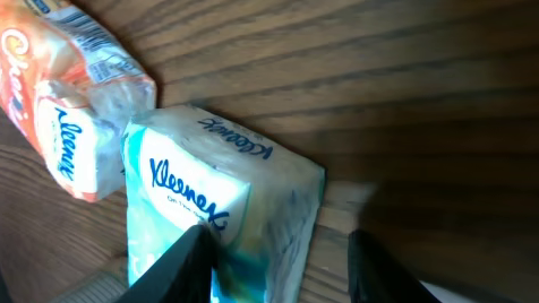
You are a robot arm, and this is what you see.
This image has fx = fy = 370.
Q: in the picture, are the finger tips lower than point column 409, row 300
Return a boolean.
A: False
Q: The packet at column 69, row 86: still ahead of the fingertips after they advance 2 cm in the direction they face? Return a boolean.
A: True
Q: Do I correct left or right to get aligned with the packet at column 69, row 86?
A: Left
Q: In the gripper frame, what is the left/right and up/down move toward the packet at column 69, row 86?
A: 6.8 cm to the left, then 3.1 cm up
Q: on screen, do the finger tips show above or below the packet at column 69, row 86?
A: Below
